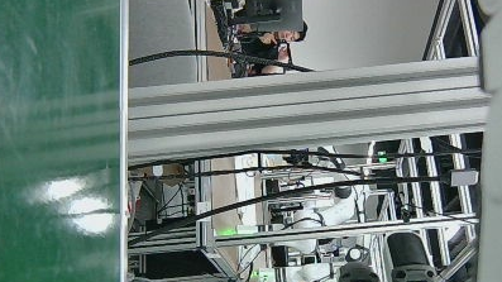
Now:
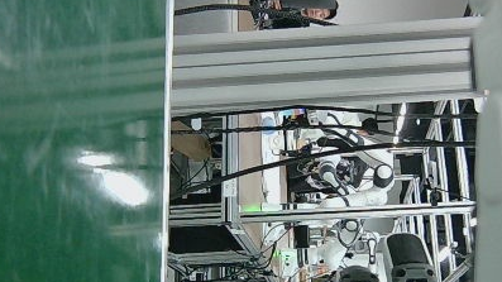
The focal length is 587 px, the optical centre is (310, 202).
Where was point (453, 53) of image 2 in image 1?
[399, 96]
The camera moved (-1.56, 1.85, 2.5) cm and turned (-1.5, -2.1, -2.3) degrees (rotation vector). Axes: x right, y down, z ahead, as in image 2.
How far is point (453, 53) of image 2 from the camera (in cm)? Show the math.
Match in image 1: (399, 96)
Lens distortion: small
Without the rotation = (399, 96) rotated by (1.5, 2.1, 2.3) degrees = (426, 83)
Parallax in y = 83 - 53 = 30 px
Pixels from centre = 83 - 202 = -119 px
Depth = (focal length * move down - pixels from centre * move ahead) / parallax = (587 * 1.85 - (-119) * 2.5) / 30 = (1085.95 - (-297.5)) / 30 = 1383.45 / 30 = 46.1 cm
